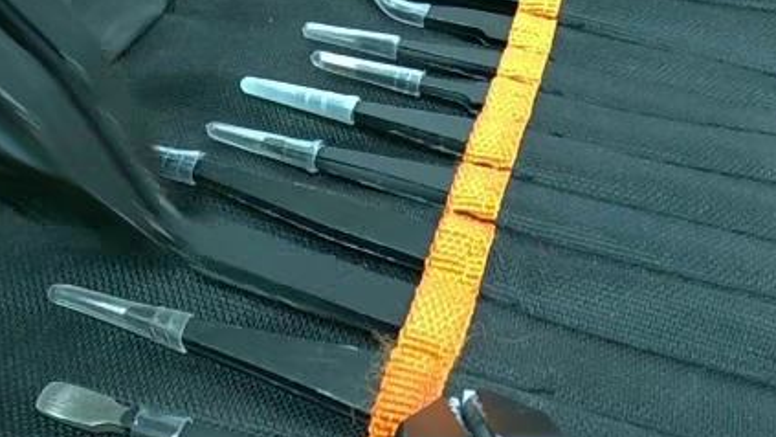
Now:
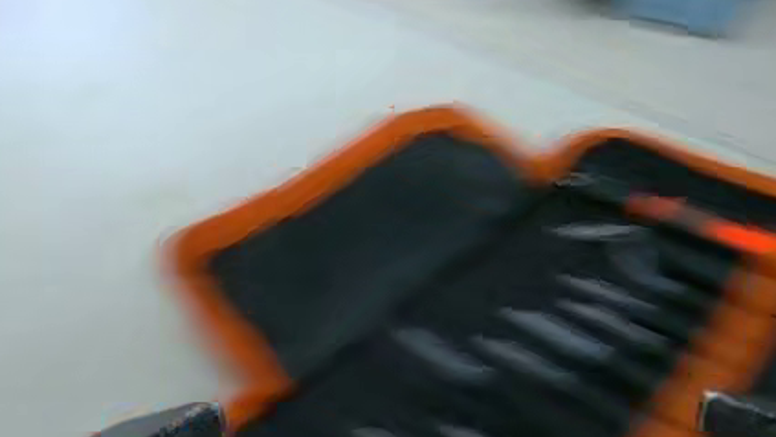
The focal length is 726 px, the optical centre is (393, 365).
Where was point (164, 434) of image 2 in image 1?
on the gripper
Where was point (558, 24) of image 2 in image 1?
out of view
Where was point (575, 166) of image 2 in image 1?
out of view
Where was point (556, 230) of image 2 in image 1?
out of view
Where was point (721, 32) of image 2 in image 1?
out of view
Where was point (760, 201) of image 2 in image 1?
out of view
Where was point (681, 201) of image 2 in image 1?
out of view
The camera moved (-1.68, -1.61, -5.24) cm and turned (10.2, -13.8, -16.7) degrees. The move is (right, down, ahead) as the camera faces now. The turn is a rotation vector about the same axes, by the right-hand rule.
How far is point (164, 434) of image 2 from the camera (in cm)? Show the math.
In image 1: it moves with the camera, so can't triangulate
Estimated depth: about 8.2 cm
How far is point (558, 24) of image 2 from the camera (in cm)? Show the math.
In image 1: out of view, so can't triangulate
Estimated depth: about 37.7 cm
